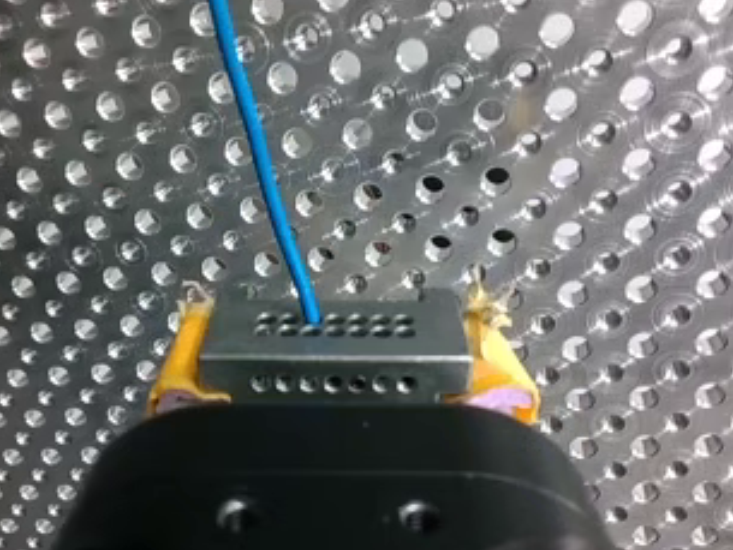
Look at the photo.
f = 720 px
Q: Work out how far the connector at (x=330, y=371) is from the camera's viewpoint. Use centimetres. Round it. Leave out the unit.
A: 11
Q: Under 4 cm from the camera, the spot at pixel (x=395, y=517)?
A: No
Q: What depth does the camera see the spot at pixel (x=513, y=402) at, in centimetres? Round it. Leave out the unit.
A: 12
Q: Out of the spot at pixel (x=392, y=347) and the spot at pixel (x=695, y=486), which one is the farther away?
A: spot at pixel (x=695, y=486)
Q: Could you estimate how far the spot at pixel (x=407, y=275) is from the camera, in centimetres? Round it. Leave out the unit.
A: 24
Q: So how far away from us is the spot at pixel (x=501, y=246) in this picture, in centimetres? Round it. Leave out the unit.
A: 23
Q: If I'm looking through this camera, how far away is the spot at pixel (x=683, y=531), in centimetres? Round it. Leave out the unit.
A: 26
